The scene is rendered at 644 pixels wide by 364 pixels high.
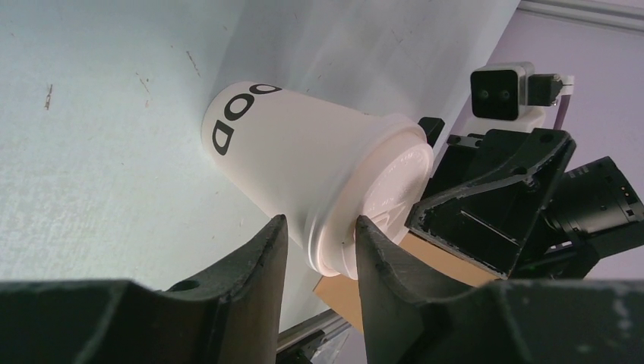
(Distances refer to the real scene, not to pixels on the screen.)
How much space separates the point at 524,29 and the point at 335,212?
2.480ft

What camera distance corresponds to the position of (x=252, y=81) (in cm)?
21.2

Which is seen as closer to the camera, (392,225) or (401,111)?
(392,225)

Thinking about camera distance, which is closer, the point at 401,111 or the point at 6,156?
the point at 6,156

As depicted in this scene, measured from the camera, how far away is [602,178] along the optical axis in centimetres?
24.4

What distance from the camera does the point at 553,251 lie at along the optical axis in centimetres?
26.8

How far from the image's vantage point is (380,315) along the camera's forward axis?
0.252 feet

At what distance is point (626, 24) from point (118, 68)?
80.7cm

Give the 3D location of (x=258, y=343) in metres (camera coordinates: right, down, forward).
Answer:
(-0.016, 0.039, 0.080)

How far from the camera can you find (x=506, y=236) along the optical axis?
0.659 feet

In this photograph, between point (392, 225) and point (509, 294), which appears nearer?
point (509, 294)

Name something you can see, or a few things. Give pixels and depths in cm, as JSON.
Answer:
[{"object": "white lid", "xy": [387, 189], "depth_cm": 14.9}]

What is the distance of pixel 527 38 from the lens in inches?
26.33

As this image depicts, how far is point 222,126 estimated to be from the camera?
0.183 meters

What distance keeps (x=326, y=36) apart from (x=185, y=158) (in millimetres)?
138

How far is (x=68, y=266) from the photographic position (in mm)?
174

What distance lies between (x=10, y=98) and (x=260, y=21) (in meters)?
0.127

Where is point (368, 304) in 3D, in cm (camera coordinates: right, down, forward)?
(1.4, 3.7, 9.8)
